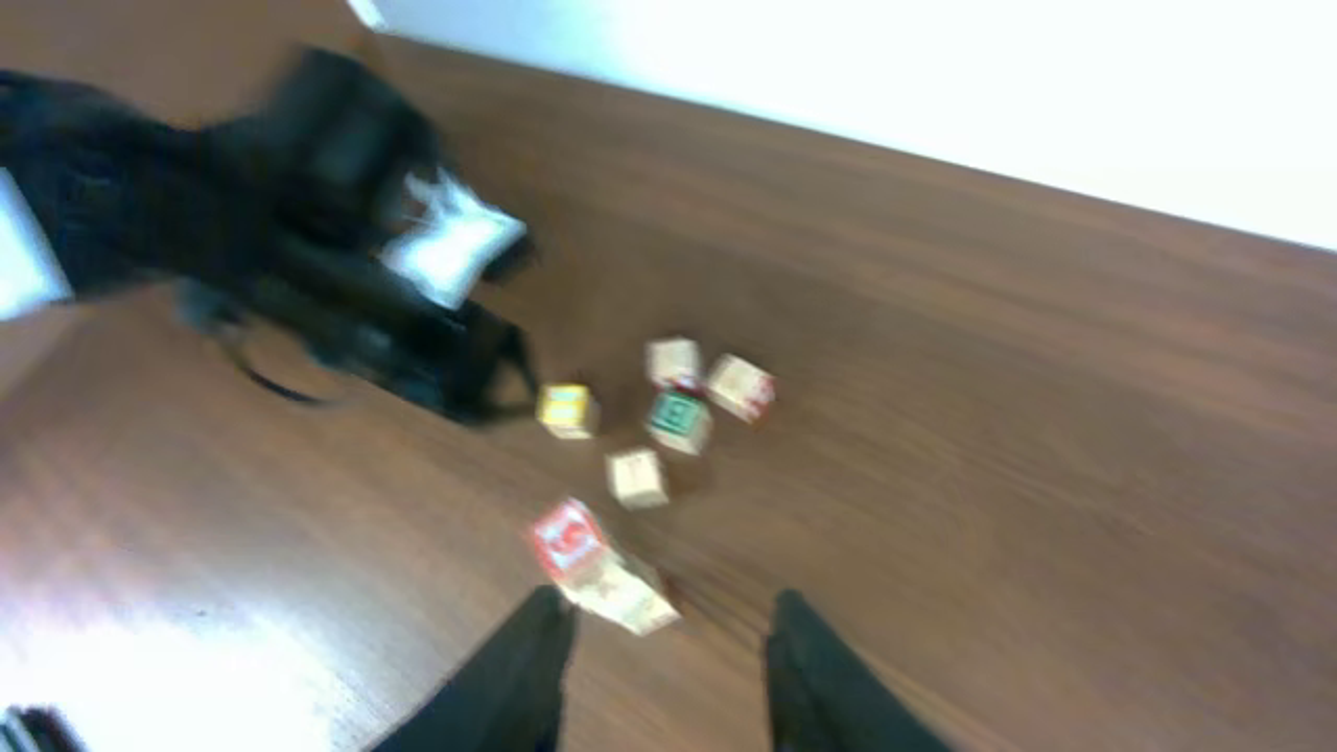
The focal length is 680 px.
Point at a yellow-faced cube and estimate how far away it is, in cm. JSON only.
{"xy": [569, 408], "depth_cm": 50.0}
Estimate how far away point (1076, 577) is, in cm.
39.4
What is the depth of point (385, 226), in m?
0.32
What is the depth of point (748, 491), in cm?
46.8
